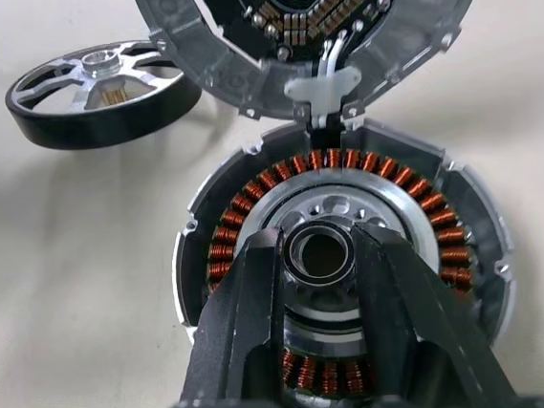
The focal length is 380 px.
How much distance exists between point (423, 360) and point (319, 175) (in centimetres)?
7.0

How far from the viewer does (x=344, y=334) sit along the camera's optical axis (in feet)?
0.307

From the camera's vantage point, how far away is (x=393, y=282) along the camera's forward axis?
7.3 cm

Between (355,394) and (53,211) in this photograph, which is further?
(53,211)

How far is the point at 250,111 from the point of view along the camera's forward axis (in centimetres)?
12.1

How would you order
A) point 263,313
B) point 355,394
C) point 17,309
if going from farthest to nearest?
point 17,309
point 355,394
point 263,313

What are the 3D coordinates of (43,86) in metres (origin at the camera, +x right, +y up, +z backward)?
(-0.099, 0.051, -0.164)

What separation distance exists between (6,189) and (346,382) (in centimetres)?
16.9

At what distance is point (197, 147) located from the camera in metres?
0.167

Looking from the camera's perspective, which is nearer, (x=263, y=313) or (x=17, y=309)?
(x=263, y=313)

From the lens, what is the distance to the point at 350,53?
11.0cm

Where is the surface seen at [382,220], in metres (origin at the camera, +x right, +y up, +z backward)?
(0.033, -0.005, -0.112)

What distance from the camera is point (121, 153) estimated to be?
173mm

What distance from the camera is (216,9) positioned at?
10.2 centimetres

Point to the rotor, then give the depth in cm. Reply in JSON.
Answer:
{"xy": [97, 92], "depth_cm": 16.0}

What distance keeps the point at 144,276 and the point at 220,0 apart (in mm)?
95

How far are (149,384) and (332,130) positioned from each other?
9.9 cm

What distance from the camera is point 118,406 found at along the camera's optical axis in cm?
11.6
